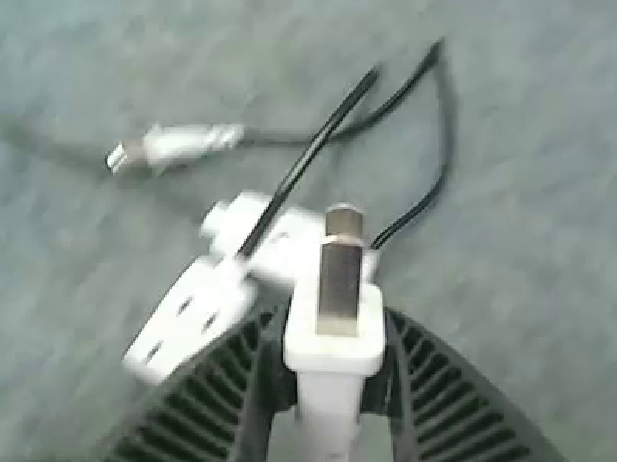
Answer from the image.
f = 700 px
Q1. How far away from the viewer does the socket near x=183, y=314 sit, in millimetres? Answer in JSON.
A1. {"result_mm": 288}

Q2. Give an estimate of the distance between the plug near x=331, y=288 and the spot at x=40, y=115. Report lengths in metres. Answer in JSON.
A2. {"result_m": 0.255}

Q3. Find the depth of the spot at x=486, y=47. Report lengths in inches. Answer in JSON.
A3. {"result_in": 15.1}

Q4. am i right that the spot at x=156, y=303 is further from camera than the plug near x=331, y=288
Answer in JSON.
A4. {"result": true}

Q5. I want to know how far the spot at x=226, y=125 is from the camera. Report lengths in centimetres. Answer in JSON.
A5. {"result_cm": 34.1}

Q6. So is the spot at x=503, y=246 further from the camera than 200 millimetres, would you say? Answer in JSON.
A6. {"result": true}

